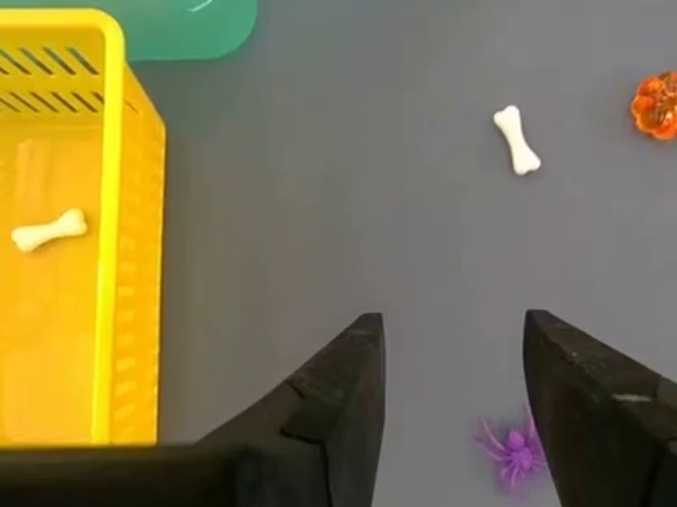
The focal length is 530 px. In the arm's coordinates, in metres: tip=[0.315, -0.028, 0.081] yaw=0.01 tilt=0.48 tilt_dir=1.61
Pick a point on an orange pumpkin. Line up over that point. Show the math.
Orange pumpkin: pixel (666, 105)
Spot straight below the gripper: (432, 333)
Error right in the picture ≈ 0.085 m
Error up in the picture ≈ 0.082 m
Picture right, in the arm's axes = (cos(yaw), sin(yaw)) = (cos(0.01), sin(0.01)) = (1.000, 0.010)
Picture up, in the arm's axes = (-sin(yaw), cos(yaw)) = (-0.010, 1.000)
Move = error right × picture right + error up × picture up = 0.085 × (1.000, 0.010) + 0.082 × (-0.010, 1.000) = (0.084, 0.083) m
Target = tip + move = (0.315, -0.028) + (0.084, 0.083) = (0.399, 0.055) m
Distance to move = √(0.084² + 0.083²) = 0.118 m
Lined up before moving (within 0.02 m)? 0.118 ≥ 0.02, so no
